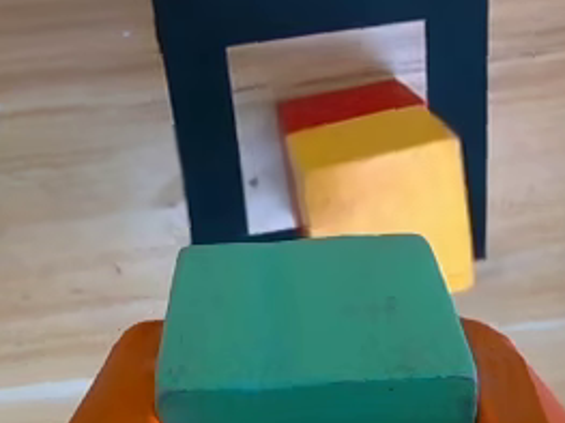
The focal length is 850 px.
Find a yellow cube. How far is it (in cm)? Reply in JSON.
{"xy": [379, 172], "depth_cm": 20.0}
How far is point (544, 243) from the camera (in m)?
0.30
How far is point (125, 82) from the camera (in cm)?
26.6
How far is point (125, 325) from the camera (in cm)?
30.0
